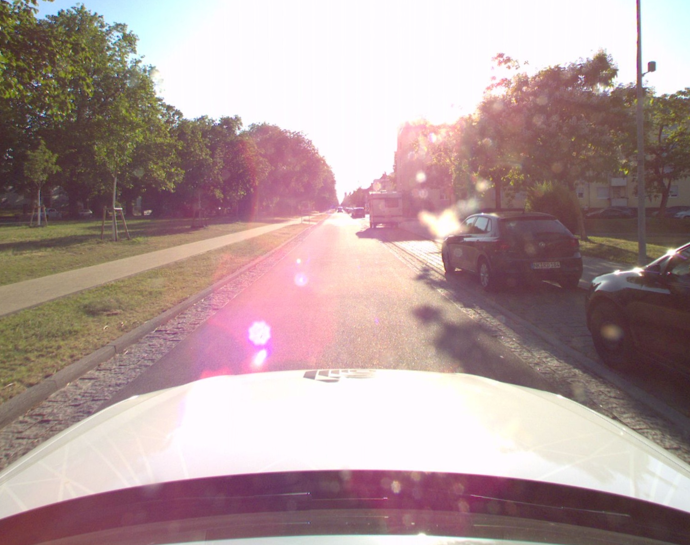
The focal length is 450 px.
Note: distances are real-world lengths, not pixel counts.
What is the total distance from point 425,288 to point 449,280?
59.0 inches

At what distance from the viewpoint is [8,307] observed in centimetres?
631

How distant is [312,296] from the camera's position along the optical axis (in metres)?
7.99

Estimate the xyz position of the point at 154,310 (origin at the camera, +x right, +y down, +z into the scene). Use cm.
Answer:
(-283, 52, 670)

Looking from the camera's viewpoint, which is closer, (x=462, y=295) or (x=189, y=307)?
(x=189, y=307)

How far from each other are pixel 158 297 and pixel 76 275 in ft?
9.68

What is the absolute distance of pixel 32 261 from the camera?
11.0 meters

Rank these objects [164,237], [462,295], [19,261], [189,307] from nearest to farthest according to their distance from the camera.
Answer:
[189,307] < [462,295] < [19,261] < [164,237]

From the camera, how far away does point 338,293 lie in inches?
314

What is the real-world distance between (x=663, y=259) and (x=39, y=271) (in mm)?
11194

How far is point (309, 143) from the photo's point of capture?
6304 centimetres

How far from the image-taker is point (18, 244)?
17080 millimetres

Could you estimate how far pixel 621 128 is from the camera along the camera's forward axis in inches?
509

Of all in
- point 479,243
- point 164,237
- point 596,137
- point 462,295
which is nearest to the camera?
point 462,295

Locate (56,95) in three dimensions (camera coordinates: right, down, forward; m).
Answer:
(-6.20, -3.72, 8.95)

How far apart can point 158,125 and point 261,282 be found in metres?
48.7

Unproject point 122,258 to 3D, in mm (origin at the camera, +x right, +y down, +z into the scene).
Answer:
(-6498, -425, 12945)

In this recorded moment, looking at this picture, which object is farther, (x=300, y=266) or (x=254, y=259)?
(x=254, y=259)

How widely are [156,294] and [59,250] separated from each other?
27.2ft

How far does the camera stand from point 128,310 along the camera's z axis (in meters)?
6.72

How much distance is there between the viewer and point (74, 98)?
8534mm

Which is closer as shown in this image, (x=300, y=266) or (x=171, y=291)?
(x=171, y=291)

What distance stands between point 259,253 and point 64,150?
3473 cm
